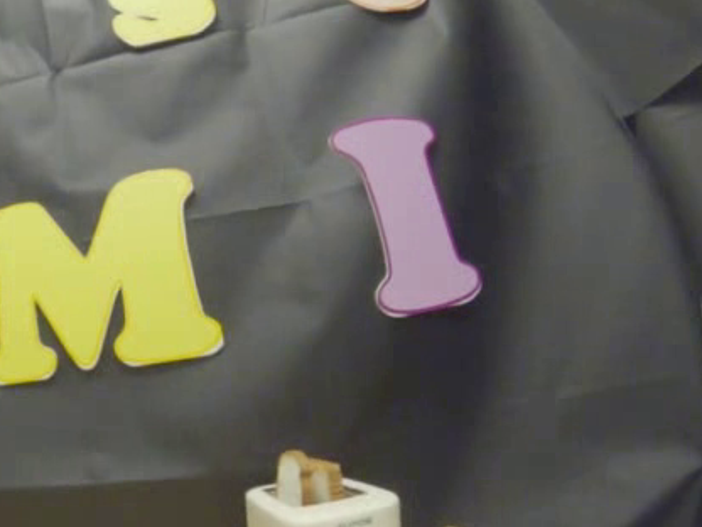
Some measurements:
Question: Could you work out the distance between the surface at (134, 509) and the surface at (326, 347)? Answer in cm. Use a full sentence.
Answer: The straight-line distance between the surface at (134, 509) and the surface at (326, 347) is 35.4 cm.

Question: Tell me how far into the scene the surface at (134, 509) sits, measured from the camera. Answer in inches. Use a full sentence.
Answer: The z-distance from the camera to the surface at (134, 509) is 24.6 in.

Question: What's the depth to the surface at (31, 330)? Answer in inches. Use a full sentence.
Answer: Along the camera's viewing axis, the surface at (31, 330) is 27.0 in out.

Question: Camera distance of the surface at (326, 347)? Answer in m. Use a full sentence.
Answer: In this image, the depth of the surface at (326, 347) is roughly 0.720 m.

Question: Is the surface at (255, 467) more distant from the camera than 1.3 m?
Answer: nope

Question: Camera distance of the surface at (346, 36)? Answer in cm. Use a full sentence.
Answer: The surface at (346, 36) sits 93.0 cm from the camera.

